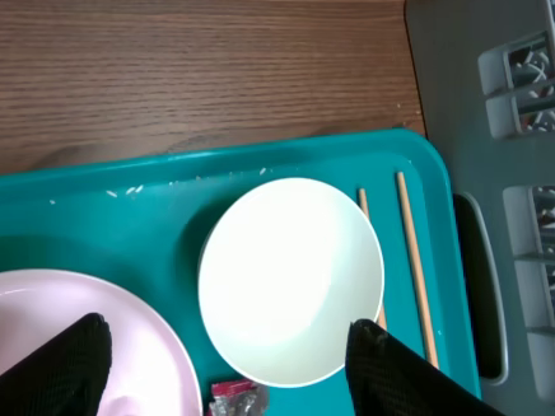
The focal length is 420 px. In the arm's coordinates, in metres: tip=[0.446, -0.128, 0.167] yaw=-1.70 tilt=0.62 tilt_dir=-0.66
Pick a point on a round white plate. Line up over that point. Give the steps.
Round white plate: pixel (289, 276)
Going straight down, the gripper lands at: (135, 260)
Offset right in the image: about 0.103 m
Offset up in the image: about -0.013 m
Image right, in the arm's axes = (cos(yaw), sin(yaw)) = (cos(-1.70), sin(-1.70)) = (-0.129, -0.992)
Image up, in the arm's axes = (-sin(yaw), cos(yaw)) = (0.992, -0.129)
Move = offset right * image right + offset up * image up = 0.103 * (-0.129, -0.992) + (-0.013) * (0.992, -0.129) = (-0.026, -0.100) m
Goal = tip + move = (0.446, -0.128) + (-0.026, -0.100) = (0.420, -0.228) m
Length of the move = sqrt((-0.026)^2 + (-0.100)^2) = 0.103 m
Lined up before the move (within 0.02 m)? 0.103 >= 0.02, so no
